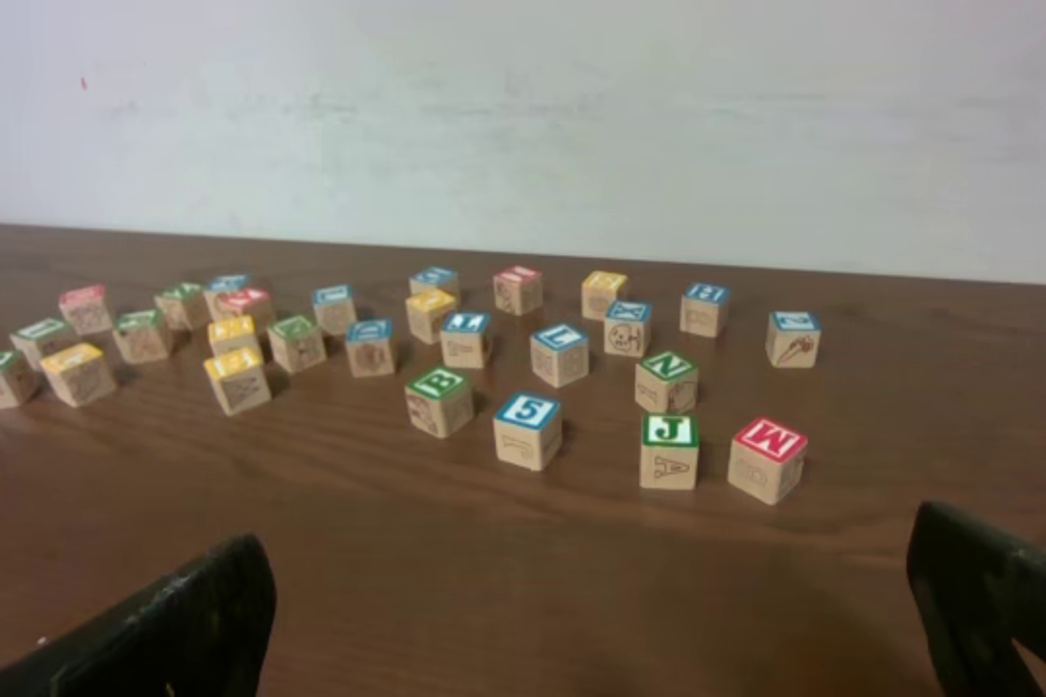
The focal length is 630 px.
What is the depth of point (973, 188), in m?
0.522
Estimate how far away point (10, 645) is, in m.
0.277
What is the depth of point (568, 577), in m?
0.299
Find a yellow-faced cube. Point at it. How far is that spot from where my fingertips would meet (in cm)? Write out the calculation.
Where the fingertips would meet: pixel (569, 576), depth ~ 9.5 cm
Yellow-faced cube: pixel (76, 368), depth ~ 42.7 cm
Forward = object depth - fingertip depth = 42.7 - 9.5 = 33.2 cm
Right of the fingertips ~ -33.9 cm
Down from the fingertips ~ -1.9 cm
Straight-line distance = sqrt(forward**2 + right**2 + down**2) = sqrt(33.2**2 + (-33.9)**2 + (-1.9)**2) = 47.5 cm
